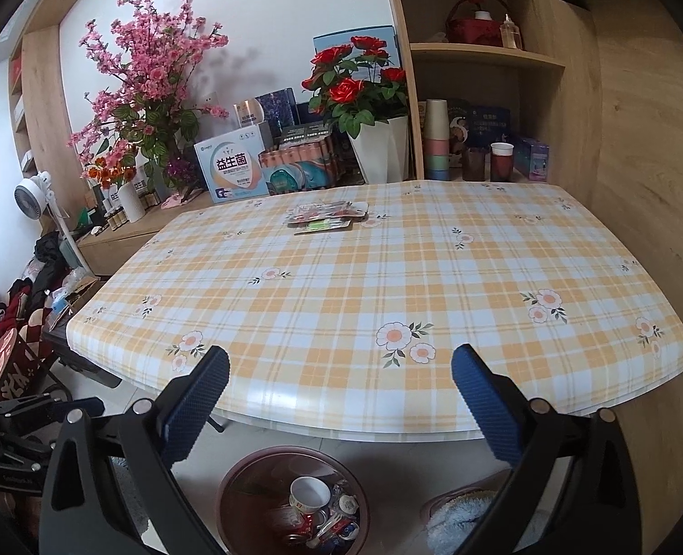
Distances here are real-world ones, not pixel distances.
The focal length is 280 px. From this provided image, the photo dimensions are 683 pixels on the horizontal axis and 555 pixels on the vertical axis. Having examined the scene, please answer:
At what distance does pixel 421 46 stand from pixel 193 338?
2.362 feet

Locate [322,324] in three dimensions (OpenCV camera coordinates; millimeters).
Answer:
(-23, 57, 332)

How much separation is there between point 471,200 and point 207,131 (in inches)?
44.88

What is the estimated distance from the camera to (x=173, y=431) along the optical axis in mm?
63

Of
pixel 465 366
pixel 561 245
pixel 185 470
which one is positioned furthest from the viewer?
pixel 185 470

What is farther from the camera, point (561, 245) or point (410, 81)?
point (410, 81)

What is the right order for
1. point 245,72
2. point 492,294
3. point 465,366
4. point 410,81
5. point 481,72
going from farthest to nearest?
point 245,72 → point 481,72 → point 410,81 → point 492,294 → point 465,366

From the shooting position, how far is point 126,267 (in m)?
0.589

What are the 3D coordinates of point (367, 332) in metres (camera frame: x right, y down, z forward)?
(0.029, 0.062, 0.311)

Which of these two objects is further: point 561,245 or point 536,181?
point 536,181

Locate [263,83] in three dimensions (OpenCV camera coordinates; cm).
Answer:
(-31.1, -76.4, 87.5)

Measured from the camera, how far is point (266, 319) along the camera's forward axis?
0.355 m

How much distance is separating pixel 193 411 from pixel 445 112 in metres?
0.748

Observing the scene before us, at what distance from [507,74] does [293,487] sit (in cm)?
135.1

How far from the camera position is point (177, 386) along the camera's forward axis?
0.256 feet

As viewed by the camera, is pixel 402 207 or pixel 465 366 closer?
pixel 465 366

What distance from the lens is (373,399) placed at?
245mm

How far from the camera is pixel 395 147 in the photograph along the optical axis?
0.653m

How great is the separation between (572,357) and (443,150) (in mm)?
593

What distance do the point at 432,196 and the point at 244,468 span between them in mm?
671

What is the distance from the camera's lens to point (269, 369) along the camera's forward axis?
11.34 inches

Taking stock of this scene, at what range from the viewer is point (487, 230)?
0.437 metres

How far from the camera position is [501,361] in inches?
9.59
